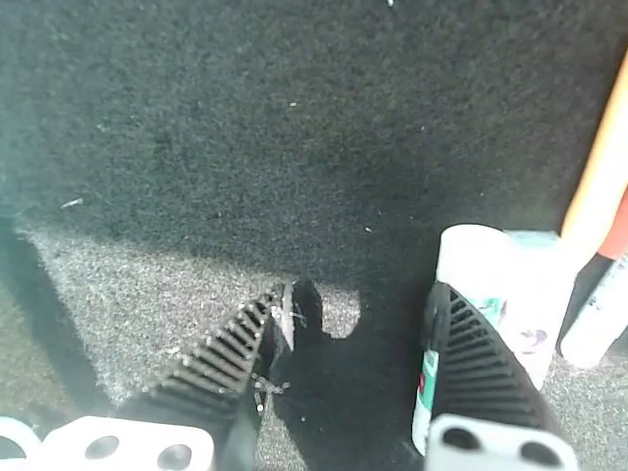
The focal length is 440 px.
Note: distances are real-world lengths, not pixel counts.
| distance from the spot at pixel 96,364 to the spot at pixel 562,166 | 6.7 in. |
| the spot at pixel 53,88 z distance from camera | 4.7 in. |
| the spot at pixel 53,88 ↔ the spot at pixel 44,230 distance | 1.8 in. |
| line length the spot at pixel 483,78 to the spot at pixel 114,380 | 6.4 in. |
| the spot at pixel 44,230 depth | 5.5 in. |
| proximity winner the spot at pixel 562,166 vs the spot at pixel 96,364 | The spot at pixel 562,166. |
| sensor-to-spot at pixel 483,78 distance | 4.5 in. |
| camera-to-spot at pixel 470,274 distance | 5.2 in. |
